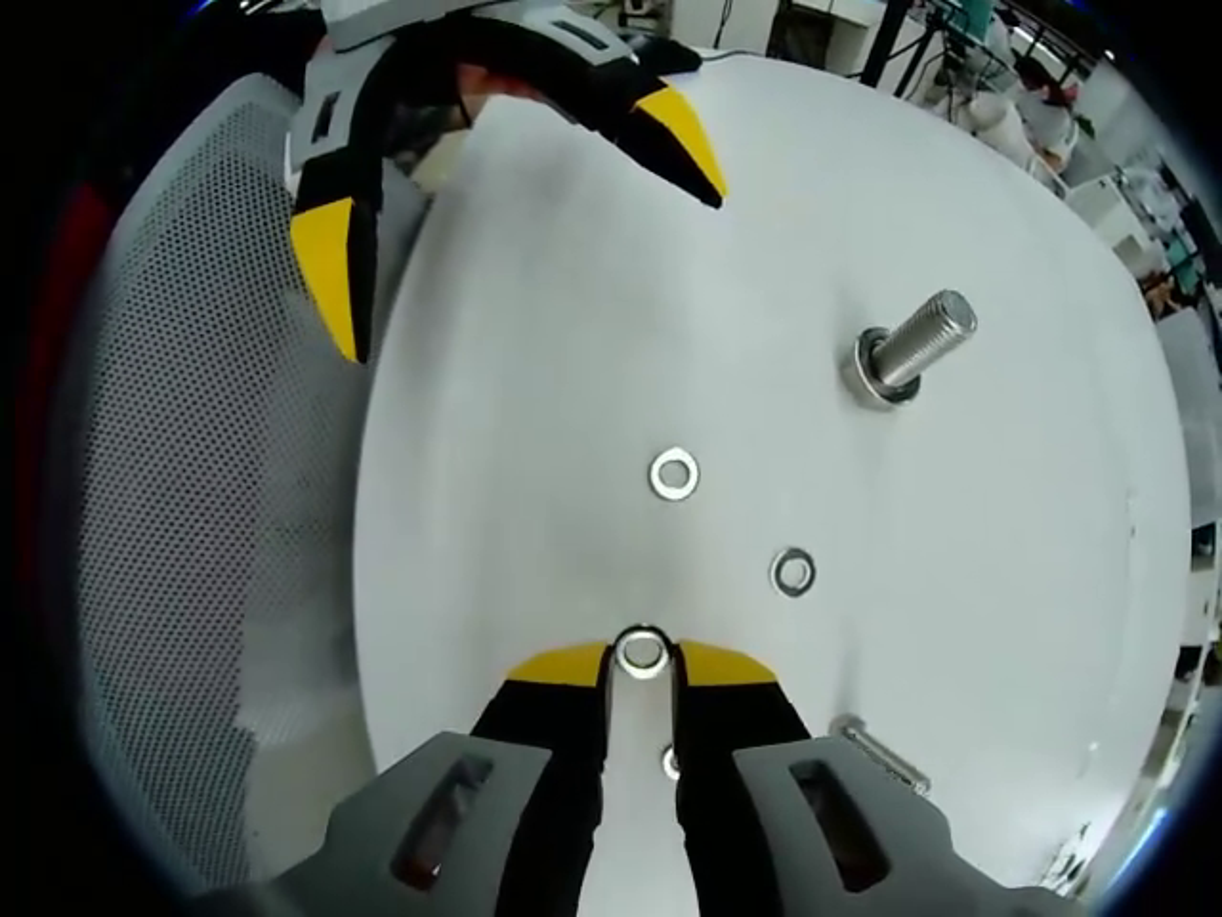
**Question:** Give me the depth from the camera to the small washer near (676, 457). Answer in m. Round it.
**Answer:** 0.16

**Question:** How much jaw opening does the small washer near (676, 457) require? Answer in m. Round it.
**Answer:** 0.02

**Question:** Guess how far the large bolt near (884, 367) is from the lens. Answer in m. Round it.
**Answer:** 0.14

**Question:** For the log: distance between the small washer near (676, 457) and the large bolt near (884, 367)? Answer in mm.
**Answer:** 94

